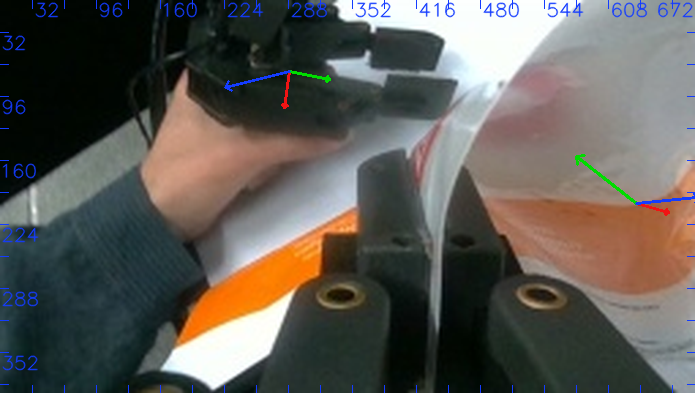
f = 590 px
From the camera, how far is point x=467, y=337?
The camera sees point x=467, y=337 at a depth of 83 millimeters.
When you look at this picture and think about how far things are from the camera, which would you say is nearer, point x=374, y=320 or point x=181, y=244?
Looking at point x=374, y=320 and point x=181, y=244, the camera sits closer to point x=374, y=320.
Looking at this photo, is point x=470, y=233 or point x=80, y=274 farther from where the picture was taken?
Comparing point x=80, y=274 and point x=470, y=233, the more distant object is point x=80, y=274.
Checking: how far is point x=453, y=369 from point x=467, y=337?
Point x=467, y=337 lies at a distance from point x=453, y=369 of about 5 millimeters.
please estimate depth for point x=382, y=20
From the viewpoint of this photo, point x=382, y=20 is 420 millimeters away.
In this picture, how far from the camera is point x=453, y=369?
Relative to the camera, point x=453, y=369 sits at a depth of 85 millimeters.
